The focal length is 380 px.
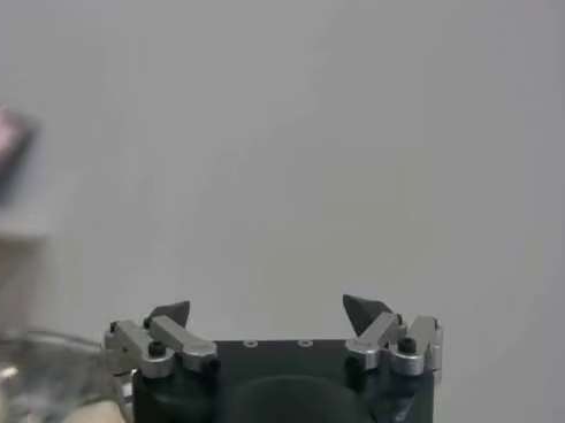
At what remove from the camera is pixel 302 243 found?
59.5 cm

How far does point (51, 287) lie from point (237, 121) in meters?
0.556

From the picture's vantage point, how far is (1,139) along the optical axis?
994 mm

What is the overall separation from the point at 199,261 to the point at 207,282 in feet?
0.135

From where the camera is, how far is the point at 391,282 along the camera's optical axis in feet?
1.767

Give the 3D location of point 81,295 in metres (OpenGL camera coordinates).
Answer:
(-0.421, -0.176, -0.760)

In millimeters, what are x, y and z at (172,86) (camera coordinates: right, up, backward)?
(-239, 268, -806)

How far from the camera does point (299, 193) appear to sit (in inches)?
24.25

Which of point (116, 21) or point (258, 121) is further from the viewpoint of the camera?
point (116, 21)

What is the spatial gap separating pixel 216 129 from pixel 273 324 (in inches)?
14.77

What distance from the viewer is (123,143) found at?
825 mm

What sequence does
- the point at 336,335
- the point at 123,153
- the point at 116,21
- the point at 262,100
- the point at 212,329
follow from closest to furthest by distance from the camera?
the point at 336,335, the point at 212,329, the point at 262,100, the point at 123,153, the point at 116,21

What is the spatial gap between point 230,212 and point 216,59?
32.9 centimetres

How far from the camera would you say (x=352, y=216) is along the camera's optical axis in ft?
1.882

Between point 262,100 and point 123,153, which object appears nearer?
point 262,100

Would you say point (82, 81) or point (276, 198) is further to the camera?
point (82, 81)

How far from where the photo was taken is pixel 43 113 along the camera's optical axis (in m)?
0.981

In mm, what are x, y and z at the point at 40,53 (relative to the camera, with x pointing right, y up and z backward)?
(-695, 455, -1042)

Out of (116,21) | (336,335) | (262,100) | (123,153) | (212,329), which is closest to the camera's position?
(336,335)

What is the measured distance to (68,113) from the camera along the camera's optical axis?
93.9 centimetres

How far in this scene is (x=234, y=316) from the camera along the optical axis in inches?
24.00

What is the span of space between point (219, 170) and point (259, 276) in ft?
0.702

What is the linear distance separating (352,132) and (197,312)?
15.41 inches
